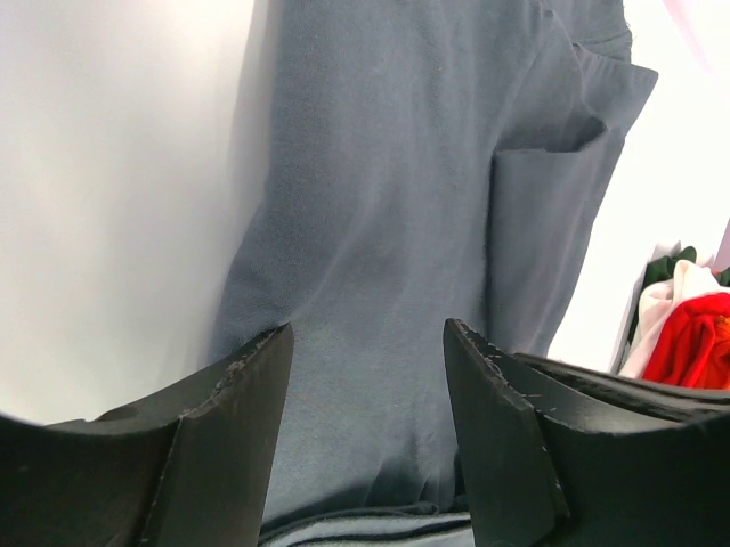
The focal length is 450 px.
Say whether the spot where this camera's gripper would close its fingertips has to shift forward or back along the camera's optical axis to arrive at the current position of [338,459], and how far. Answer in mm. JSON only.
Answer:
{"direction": "forward", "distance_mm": 25}

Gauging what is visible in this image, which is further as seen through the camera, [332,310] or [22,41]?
[332,310]

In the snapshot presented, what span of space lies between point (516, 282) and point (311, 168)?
0.415ft

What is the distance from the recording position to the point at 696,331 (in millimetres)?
349

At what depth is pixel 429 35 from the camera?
0.498ft

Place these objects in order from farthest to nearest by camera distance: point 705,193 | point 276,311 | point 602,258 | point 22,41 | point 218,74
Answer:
1. point 705,193
2. point 602,258
3. point 276,311
4. point 218,74
5. point 22,41

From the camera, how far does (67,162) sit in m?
0.101

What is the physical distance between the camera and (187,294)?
0.414ft

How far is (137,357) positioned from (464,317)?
0.455ft

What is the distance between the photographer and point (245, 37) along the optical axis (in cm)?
12.0

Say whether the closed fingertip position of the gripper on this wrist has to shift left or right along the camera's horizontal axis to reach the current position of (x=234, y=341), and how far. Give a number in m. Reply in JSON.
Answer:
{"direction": "left", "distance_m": 0.038}

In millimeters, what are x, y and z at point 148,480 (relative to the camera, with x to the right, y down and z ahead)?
(-28, 27, 56)

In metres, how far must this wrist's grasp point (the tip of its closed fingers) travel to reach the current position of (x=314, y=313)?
0.017

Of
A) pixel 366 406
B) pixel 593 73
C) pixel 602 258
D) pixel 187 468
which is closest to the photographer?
pixel 187 468

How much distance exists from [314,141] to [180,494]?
102 millimetres

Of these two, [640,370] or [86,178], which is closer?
[86,178]

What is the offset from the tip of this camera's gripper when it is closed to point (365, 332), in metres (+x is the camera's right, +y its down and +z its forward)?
(0.001, 0.006, 0.020)

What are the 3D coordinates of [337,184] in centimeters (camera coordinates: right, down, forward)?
(-0.9, -2.7, 14.3)

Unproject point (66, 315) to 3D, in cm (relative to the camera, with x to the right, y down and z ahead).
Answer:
(-7.3, 1.1, 10.7)

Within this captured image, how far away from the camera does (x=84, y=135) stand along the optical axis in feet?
0.333

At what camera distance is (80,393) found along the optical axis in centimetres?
11.4

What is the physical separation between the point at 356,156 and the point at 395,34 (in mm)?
41

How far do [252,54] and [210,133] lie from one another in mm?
25

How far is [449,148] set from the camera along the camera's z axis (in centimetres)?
17.3

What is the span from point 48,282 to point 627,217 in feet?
1.171

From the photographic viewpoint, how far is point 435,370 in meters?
0.198

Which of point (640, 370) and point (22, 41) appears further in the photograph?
point (640, 370)
